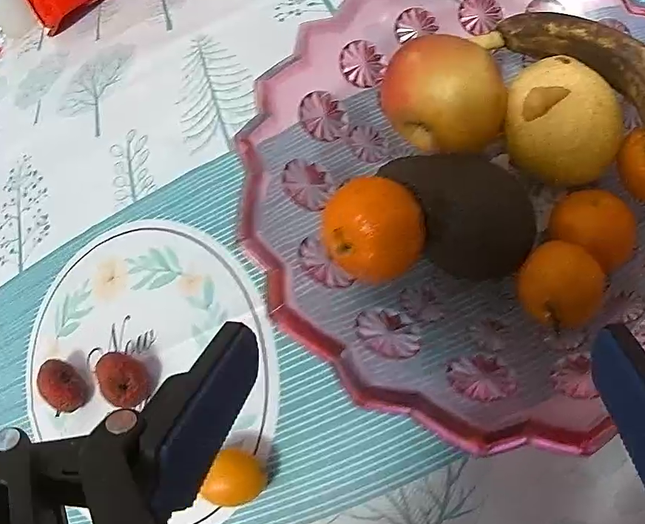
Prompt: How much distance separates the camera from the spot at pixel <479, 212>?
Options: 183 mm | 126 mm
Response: 183 mm

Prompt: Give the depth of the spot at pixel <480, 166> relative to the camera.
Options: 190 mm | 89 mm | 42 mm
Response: 190 mm

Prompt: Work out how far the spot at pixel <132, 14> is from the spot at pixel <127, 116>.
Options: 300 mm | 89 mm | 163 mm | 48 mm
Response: 163 mm

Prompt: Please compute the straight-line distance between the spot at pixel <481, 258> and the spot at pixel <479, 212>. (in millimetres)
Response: 20 mm.

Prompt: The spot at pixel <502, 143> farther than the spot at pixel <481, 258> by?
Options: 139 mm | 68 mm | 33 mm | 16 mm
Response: 33 mm

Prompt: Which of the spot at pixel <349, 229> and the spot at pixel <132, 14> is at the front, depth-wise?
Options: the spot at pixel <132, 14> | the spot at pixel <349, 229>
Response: the spot at pixel <349, 229>

